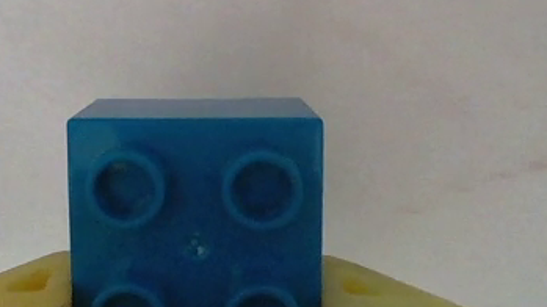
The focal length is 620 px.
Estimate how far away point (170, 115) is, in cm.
7.8
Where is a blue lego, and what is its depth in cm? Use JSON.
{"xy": [198, 193], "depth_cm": 7.5}
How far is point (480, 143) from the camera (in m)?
0.136
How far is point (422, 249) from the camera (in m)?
0.138
